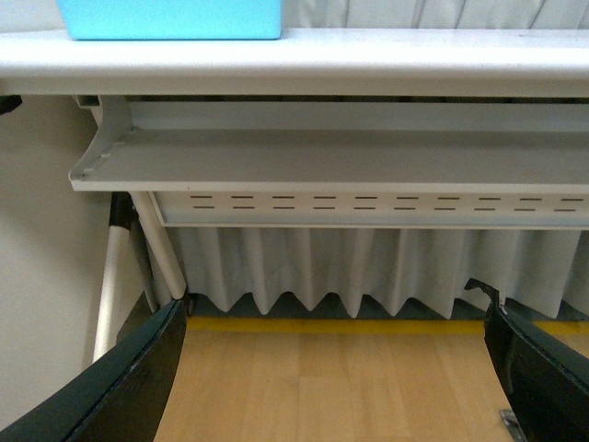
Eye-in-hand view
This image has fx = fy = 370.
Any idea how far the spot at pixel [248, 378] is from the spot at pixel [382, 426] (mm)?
294

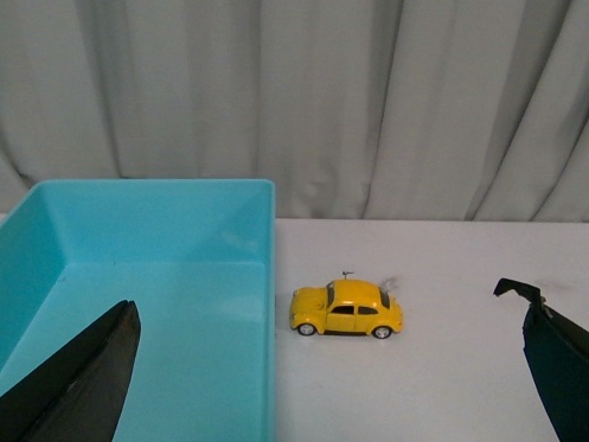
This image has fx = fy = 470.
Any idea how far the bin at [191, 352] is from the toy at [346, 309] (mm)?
144

